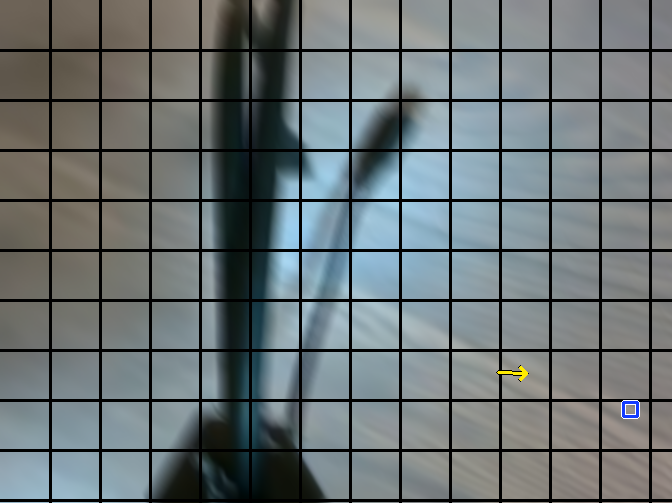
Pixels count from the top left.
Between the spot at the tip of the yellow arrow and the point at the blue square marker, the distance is 6 centimeters.
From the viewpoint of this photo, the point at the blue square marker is 35 centimeters away.
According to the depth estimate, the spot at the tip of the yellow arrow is 34 centimeters from the camera.
